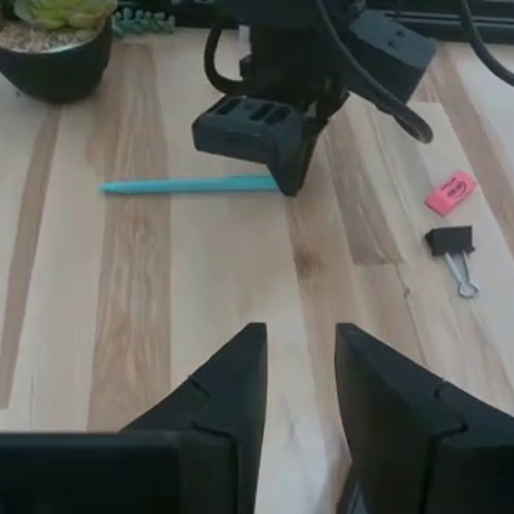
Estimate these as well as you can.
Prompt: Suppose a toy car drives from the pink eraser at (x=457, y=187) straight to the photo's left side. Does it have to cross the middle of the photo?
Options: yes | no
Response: yes

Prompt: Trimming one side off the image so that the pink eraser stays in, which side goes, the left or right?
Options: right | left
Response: left

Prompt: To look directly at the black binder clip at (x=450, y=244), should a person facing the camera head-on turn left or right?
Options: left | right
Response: left

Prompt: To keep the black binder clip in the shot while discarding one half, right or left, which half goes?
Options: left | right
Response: left

